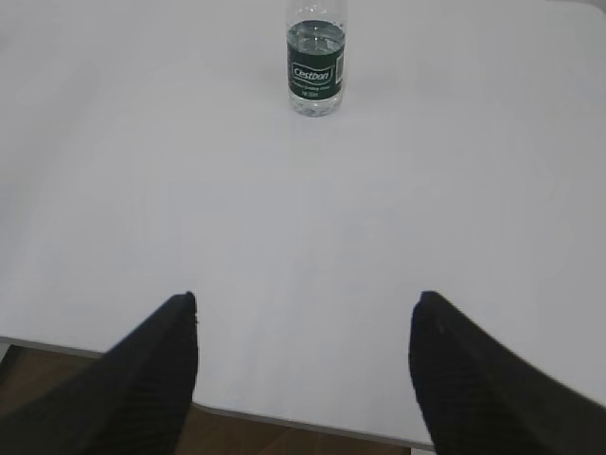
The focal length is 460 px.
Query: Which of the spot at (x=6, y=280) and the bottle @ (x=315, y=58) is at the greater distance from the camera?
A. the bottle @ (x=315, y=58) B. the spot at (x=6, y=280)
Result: A.
